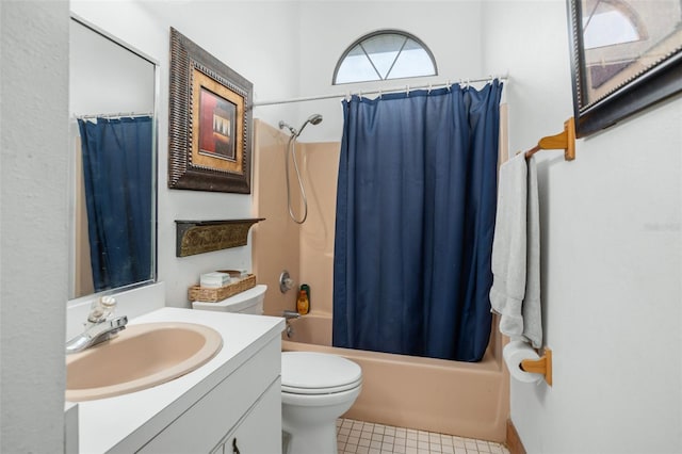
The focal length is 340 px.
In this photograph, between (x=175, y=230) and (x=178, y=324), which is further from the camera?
(x=175, y=230)

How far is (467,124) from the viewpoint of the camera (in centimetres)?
188

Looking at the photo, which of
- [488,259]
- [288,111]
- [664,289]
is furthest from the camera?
[288,111]

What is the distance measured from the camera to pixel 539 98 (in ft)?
4.20

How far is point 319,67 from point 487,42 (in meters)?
1.26

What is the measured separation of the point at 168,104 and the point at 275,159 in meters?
0.94

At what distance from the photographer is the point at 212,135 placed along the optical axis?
1.60 meters

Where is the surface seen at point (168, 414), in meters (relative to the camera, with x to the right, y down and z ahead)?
(-0.32, 0.35, 0.63)

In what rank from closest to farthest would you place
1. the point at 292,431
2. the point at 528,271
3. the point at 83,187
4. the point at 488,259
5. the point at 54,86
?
1. the point at 54,86
2. the point at 83,187
3. the point at 528,271
4. the point at 292,431
5. the point at 488,259

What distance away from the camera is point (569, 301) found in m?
1.00

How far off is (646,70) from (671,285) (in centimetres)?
38

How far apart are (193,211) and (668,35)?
5.02 ft

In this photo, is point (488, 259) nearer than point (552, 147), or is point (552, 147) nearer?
point (552, 147)

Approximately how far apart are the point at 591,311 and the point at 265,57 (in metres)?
2.15

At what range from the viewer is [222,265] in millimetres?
1712

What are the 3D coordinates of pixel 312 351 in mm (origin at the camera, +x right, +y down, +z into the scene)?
(-160, 702, 1932)

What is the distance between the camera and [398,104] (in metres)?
2.01

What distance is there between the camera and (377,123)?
203 centimetres

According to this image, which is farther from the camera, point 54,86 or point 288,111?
point 288,111

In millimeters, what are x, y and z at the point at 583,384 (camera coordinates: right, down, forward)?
(656, 425, 924)

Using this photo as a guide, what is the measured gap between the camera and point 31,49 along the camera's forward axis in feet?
0.99

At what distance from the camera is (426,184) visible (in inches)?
77.9

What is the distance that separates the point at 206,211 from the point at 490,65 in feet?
6.22
